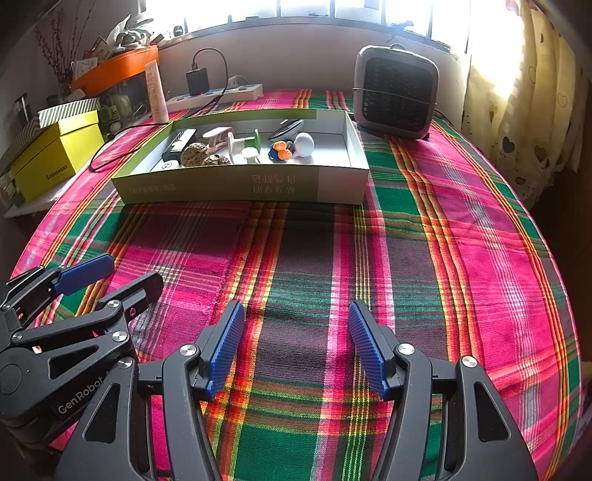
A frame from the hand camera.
Pick the farther one: pixel <113, 289> or the white ball near <304, 143>.
white ball near <304, 143>
Distance from camera to the small grey heater near <394, 94> minus distance to pixel <319, 417>: what is it (mm)? Just the number.
140
What distance is pixel <390, 332> from the camera at (mm)? Just the number.
85
Is it pixel <226, 336> or pixel <327, 190> that's farther from the camera?
pixel <327, 190>
Compare the depth of pixel <106, 206> and pixel <224, 225>. Which is farther?
pixel <106, 206>
